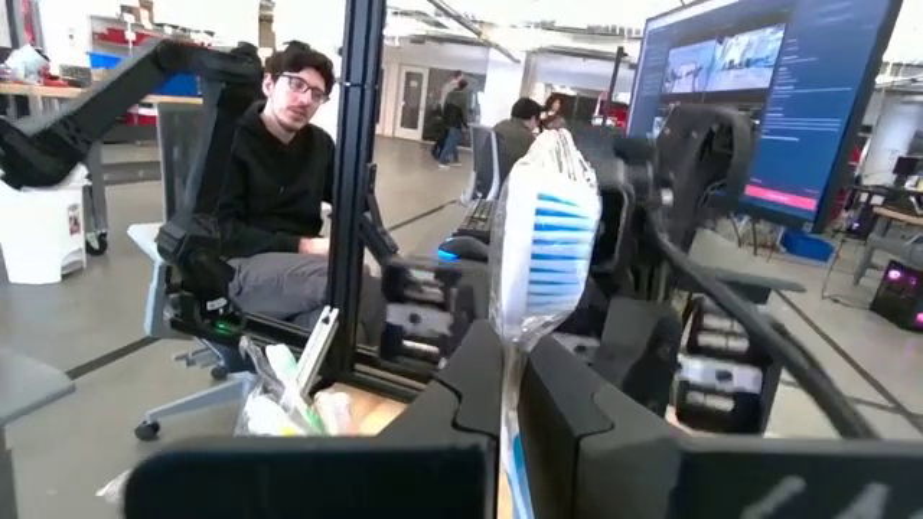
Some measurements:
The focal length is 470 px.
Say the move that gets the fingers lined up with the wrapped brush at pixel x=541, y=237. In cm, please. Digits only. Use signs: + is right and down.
[0.5, -2.9]
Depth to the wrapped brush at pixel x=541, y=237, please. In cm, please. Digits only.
8.9
